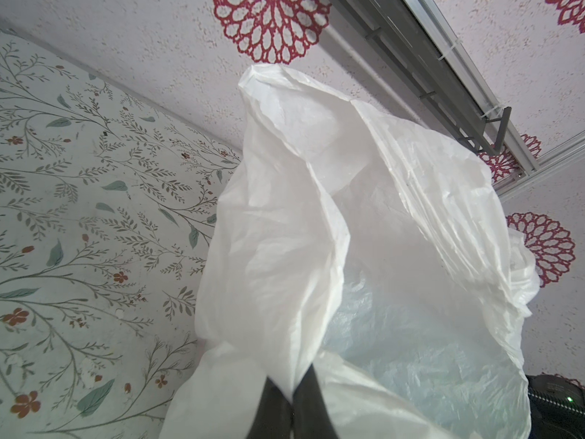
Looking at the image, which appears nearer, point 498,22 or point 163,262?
point 163,262

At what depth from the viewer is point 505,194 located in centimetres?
74.9

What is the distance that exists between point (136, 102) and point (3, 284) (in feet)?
1.145

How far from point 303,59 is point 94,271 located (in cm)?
47.0

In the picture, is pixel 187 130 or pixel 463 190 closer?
pixel 463 190

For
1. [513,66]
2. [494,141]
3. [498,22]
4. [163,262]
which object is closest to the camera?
[163,262]

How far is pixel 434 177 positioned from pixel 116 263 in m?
0.359

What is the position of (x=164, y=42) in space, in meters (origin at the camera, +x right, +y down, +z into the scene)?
(-0.227, -0.293, 0.432)

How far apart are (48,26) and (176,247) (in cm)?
40.8

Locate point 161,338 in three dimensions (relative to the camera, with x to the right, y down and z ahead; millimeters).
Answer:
(-161, 136, 302)

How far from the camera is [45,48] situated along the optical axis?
0.413 meters

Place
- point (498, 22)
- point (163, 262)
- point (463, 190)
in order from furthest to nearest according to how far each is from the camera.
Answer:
point (498, 22) → point (163, 262) → point (463, 190)

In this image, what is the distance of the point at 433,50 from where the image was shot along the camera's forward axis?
44.5cm

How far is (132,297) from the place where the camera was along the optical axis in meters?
0.305

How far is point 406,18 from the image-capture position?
15.86 inches

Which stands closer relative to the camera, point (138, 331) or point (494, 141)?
point (138, 331)

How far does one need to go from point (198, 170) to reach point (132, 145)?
0.110 m

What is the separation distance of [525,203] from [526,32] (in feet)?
1.495

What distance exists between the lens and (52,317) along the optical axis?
25.3cm

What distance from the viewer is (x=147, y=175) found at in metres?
0.402

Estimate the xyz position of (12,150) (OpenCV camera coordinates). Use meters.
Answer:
(-0.350, -0.082, 0.305)

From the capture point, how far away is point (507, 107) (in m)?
0.529

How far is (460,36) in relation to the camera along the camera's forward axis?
17.82 inches
